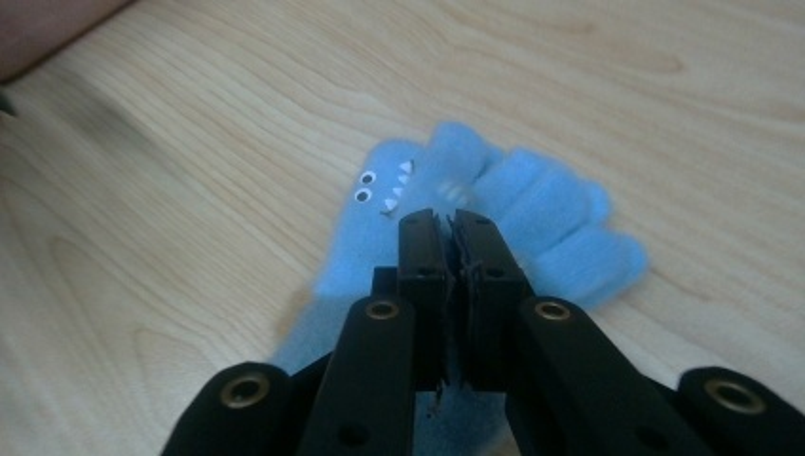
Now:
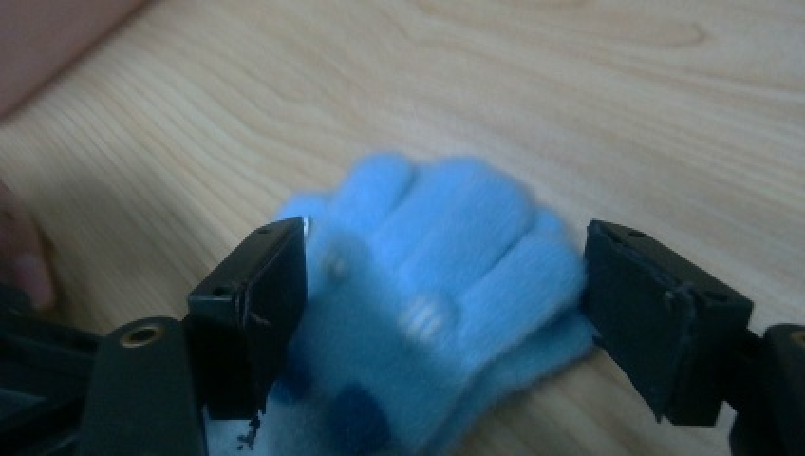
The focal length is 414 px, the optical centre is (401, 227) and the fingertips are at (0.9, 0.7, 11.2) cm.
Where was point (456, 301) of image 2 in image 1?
[534, 262]
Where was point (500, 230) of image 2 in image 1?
[568, 218]
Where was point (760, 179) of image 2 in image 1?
[726, 173]
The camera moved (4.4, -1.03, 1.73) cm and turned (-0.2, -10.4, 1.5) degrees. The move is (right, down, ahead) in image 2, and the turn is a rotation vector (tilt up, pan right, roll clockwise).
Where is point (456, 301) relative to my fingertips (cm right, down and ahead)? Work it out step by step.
Match in image 1: (534, 262)
Lens distortion: small
With the camera's turn undone = (534, 262) rotated by (0.2, 10.4, -1.5) degrees = (624, 258)
Shift in x = 624 − 456 = 168 px
Pixels from centre = 624 − 401 = 223 px
Depth = (focal length × move right − pixels from centre × move ahead) / shift = (414 × 4.4 − 223 × 1.73) / 168 = (1821.6 − 385.79) / 168 = 1435.81 / 168 = 8.5 cm
Right of the camera = (x − centre x) × depth / focal length = (456 − 401) × 8.5 / 414 = 1.1 cm
Down from the camera = (y − centre y) × depth / focal length = (301 − 227) × 8.5 / 414 = 1.5 cm
Offset = (right, down, depth) − fingertips = (1.1, 1.5, 8.5) − (0.9, 0.7, 11.2) = (0.2, 0.8, -2.7) cm
Between the fingers? maybe
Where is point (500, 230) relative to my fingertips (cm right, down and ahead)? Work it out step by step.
Match in image 1: (568, 218)
Lens distortion: small
With the camera's turn undone = (568, 218) rotated by (0.2, 10.4, -1.5) degrees = (663, 210)
Shift in x = 663 − 500 = 163 px
Pixels from centre = 663 − 401 = 262 px
Depth = (focal length × move right − pixels from centre × move ahead) / shift = (414 × 4.4 − 262 × 1.73) / 163 = (1821.6 − 453.26) / 163 = 1368.34 / 163 = 8.4 cm
Right of the camera = (x − centre x) × depth / focal length = (500 − 401) × 8.4 / 414 = 2.0 cm
Down from the camera = (y − centre y) × depth / focal length = (230 − 227) × 8.4 / 414 = 0.1 cm
Offset = (right, down, depth) − fingertips = (2.0, 0.1, 8.4) − (0.9, 0.7, 11.2) = (1.1, -0.6, -2.8) cm
Between the fingers? maybe
